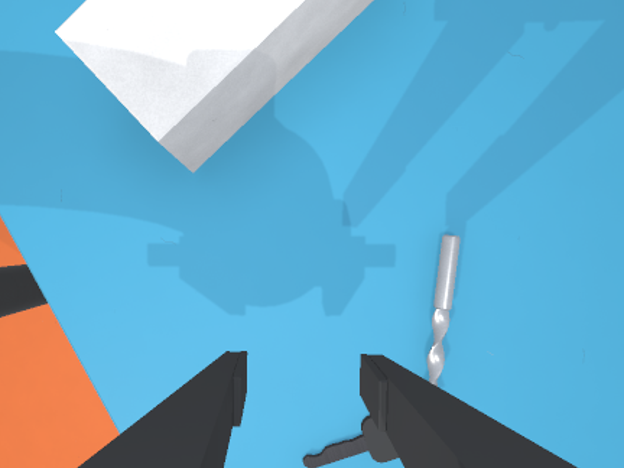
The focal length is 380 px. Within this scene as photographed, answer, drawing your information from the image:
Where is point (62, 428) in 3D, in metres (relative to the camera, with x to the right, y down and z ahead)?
(-0.665, 0.518, 0.884)

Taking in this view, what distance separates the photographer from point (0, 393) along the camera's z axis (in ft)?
2.84

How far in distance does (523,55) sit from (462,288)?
0.12 m

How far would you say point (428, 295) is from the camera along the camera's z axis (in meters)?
0.20

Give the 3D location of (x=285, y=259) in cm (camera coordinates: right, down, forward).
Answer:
(-1.6, 1.4, 19.1)

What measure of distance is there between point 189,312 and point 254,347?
38mm

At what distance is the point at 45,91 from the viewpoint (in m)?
0.18

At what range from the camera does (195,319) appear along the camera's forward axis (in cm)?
18.5

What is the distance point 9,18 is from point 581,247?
31.0cm

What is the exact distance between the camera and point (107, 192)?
0.590ft

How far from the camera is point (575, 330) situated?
0.689 ft

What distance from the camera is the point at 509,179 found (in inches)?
8.14

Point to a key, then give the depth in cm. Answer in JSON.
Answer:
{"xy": [356, 447], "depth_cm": 19.1}

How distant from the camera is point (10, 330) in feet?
2.86
